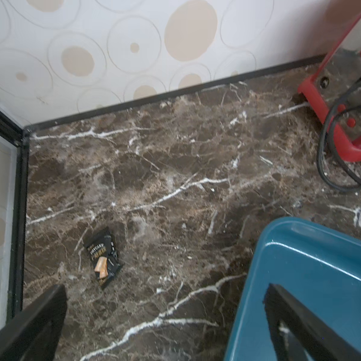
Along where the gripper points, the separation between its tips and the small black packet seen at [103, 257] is 17.8 cm.
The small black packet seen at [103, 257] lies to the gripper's left.
